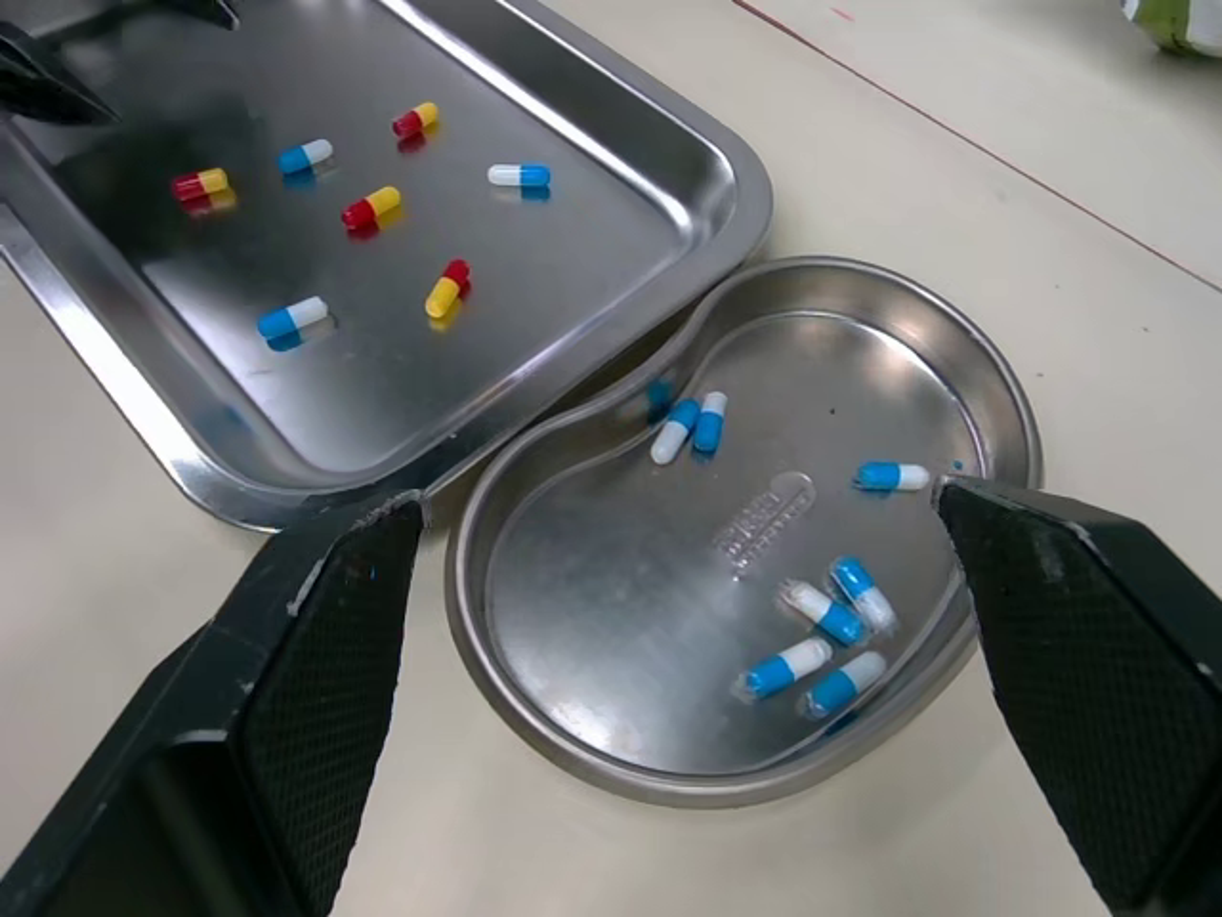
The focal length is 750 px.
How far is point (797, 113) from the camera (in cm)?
29.9
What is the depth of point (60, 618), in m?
0.18
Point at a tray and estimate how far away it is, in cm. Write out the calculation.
Pixel: (613, 577)
Edges: (631, 377), (896, 727)
Size in the image = sqrt((896 - 631)^2 + (727 - 377)^2) = 439 px
Real size ≈ 11.1 cm
Depth = focal length * real size / size in the image = 750 * 11.1 / 439 = 19.0 cm
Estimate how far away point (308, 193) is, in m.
0.27
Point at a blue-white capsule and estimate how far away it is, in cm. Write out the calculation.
Pixel: (850, 574)
Edges: (838, 559), (890, 632)
Size in the image = sqrt((890 - 838)^2 + (632 - 559)^2) = 90 px
Real size ≈ 2.3 cm
Depth = focal length * real size / size in the image = 750 * 2.3 / 90 = 19.2 cm
